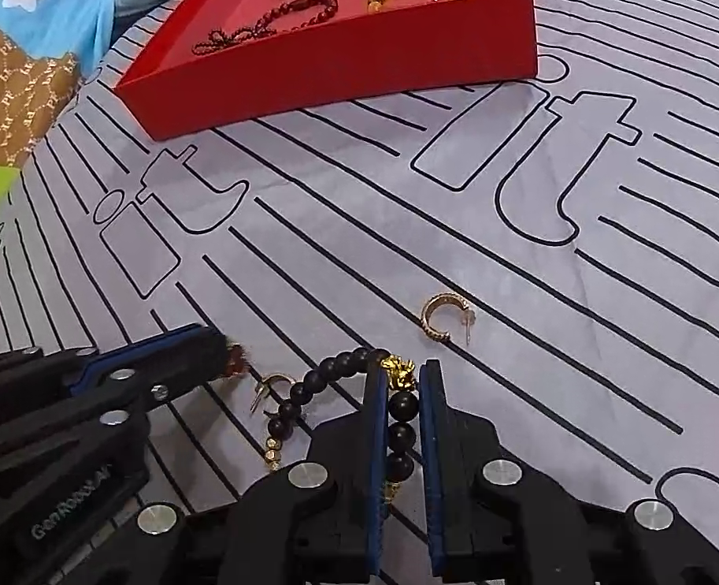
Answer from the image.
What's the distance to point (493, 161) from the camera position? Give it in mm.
Point (493, 161) sits about 200 mm away.
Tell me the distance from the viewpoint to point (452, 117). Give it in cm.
Depth: 21.9 cm.
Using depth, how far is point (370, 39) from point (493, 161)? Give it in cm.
Roughly 8.3 cm.
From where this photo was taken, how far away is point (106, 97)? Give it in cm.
Around 36.5 cm.
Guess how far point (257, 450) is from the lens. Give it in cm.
Depth: 17.1 cm.
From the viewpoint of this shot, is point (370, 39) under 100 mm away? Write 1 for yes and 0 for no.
0
